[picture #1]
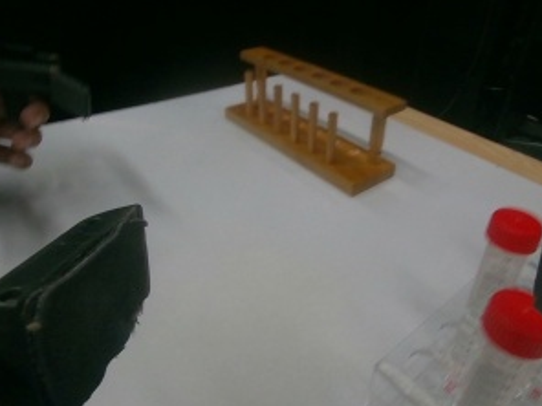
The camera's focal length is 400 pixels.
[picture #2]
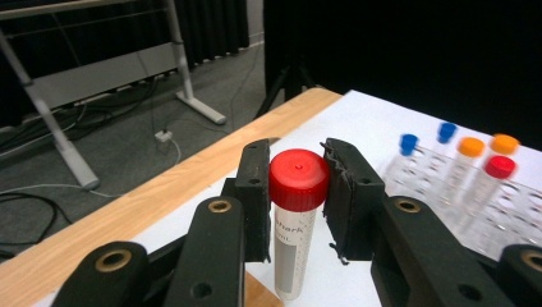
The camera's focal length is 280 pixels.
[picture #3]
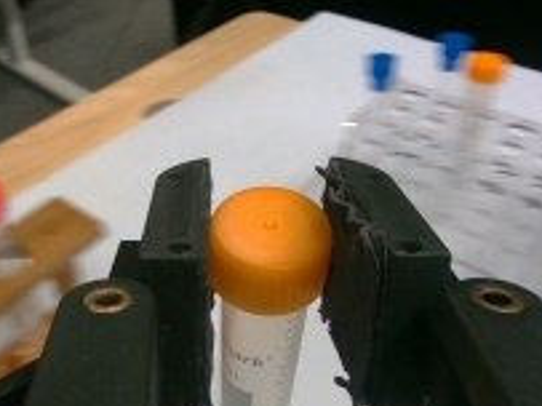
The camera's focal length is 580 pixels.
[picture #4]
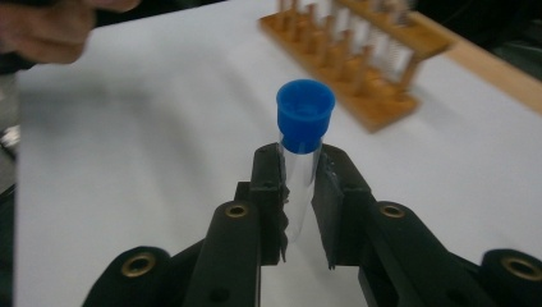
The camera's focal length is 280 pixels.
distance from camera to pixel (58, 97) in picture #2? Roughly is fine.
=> 132 cm
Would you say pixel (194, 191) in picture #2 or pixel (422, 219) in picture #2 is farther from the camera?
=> pixel (194, 191) in picture #2
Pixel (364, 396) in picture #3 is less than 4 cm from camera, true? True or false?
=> false
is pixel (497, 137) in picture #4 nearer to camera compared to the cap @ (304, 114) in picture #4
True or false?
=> false
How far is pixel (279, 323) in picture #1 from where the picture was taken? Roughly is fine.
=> 27 cm
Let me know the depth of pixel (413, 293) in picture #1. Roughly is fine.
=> 29 cm
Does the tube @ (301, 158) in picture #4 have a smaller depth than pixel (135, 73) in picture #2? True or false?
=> true
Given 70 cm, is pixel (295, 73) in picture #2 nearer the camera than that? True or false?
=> false
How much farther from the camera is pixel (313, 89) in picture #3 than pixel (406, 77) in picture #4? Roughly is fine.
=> 27 cm
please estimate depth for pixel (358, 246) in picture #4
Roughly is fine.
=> 8 cm
